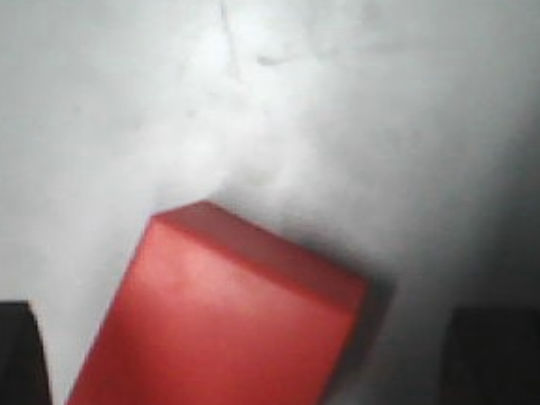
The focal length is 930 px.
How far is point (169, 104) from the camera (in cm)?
17.6
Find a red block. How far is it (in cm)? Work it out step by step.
Position in the image: (229, 323)
Opposite edges: (114, 304), (317, 403)
Apparent size = sqrt((317 - 114)**2 + (403 - 304)**2) = 226 px
True size ~ 3.3 cm
Depth = focal length * true size / apparent size = 930 * 3.3 / 226 = 13.6 cm
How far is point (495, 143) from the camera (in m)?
0.17
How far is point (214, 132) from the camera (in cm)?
17.4
